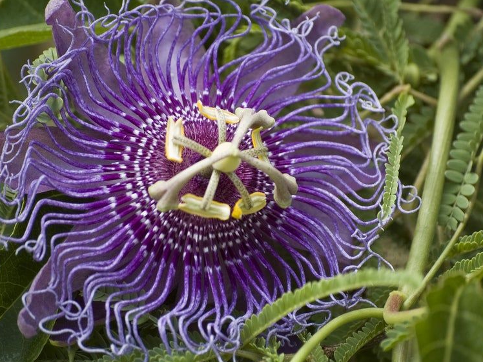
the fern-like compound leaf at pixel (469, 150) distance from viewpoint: 217 millimeters
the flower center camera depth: 194 millimeters
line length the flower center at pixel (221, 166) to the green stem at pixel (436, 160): 49 millimeters
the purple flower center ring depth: 192 millimeters
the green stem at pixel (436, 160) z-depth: 217 millimeters
